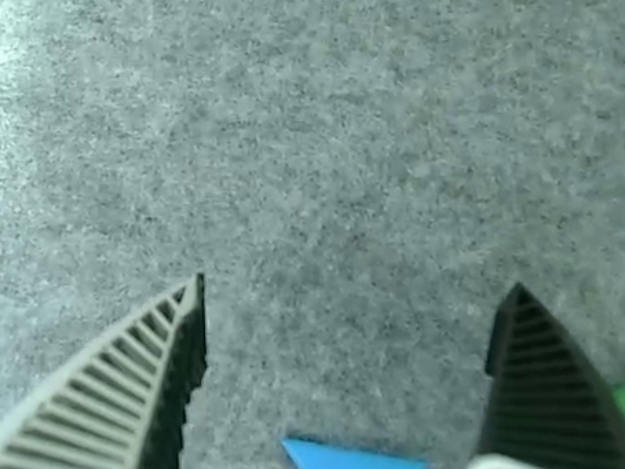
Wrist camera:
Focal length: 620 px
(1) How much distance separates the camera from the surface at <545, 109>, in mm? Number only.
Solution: 203
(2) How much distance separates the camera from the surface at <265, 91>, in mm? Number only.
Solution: 192
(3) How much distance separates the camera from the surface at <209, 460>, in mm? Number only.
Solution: 189
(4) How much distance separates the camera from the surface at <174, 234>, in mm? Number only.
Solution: 189
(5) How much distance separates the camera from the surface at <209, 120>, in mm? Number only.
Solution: 190
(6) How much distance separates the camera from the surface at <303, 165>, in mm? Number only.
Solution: 194
